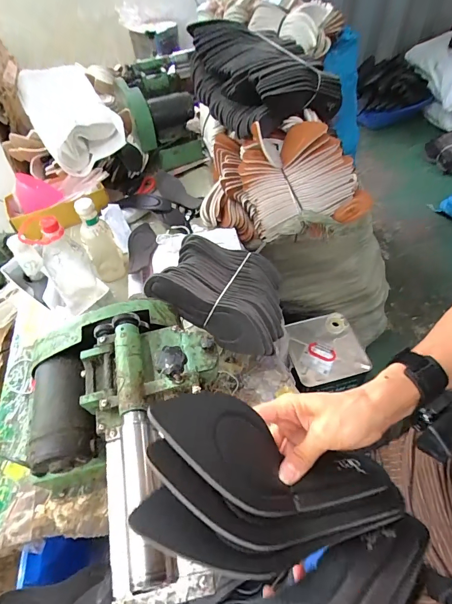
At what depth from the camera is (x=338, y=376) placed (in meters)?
1.11

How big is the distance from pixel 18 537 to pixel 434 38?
2.98 metres

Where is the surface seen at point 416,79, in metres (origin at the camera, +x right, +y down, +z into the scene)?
(1.180, -1.371, 2.231)

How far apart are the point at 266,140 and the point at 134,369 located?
2.143ft

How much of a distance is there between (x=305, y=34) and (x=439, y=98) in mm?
1598

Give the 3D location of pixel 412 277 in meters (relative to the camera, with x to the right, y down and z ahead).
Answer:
(0.881, -0.114, 1.702)

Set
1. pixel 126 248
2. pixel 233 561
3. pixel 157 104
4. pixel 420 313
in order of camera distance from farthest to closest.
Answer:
pixel 420 313 > pixel 157 104 > pixel 126 248 > pixel 233 561

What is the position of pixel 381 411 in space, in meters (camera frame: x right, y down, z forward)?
(0.141, 0.099, 0.327)

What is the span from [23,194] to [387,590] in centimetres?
114.3

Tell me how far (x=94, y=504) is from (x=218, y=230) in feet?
2.31

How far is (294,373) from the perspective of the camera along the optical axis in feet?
3.72

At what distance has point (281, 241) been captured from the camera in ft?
3.38

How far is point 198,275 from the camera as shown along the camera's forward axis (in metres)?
0.76

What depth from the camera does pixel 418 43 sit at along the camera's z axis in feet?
7.25

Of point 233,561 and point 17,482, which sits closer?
point 233,561

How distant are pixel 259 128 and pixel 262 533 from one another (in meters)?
0.80

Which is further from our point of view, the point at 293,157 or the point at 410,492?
the point at 293,157

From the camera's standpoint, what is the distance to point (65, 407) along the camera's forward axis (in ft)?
1.76

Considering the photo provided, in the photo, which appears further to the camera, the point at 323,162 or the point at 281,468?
the point at 323,162

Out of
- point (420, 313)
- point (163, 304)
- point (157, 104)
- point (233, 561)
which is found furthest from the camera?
point (420, 313)

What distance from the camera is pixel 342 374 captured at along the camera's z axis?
111.9cm

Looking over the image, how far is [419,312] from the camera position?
1.63m

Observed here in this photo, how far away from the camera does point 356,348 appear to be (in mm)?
1168
